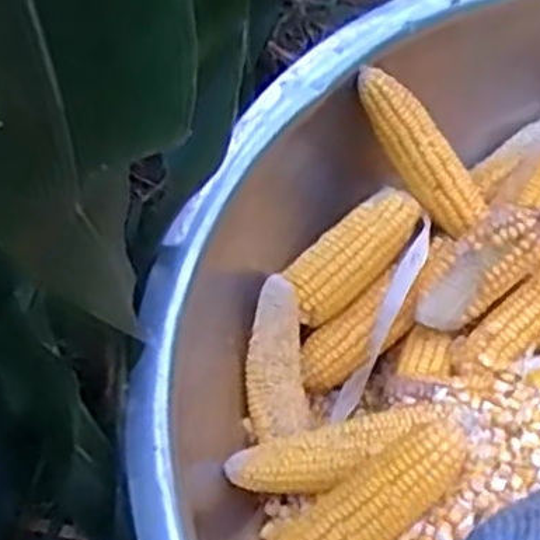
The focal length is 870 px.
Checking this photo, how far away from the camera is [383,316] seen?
0.658 m

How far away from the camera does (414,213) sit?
0.679 m

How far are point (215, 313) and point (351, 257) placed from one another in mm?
118

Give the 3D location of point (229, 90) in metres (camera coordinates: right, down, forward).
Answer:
(-0.025, -0.113, 0.552)

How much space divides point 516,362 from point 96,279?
32.1 cm

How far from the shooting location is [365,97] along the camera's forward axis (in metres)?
0.659

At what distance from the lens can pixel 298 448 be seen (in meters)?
0.595

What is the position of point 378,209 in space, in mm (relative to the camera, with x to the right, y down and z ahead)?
(85, -47, 675)

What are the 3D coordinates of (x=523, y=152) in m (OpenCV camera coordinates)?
(0.216, -0.101, 0.724)

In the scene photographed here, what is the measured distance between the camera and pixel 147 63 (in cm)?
34.4

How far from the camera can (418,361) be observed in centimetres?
66.5

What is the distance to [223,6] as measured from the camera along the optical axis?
1.504 feet

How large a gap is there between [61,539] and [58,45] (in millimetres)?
469

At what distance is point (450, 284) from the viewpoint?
25.07 inches

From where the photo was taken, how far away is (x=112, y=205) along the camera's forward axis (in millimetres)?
431

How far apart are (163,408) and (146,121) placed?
24.8 cm

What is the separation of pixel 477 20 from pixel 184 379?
391mm

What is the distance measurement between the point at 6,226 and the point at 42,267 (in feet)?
0.121
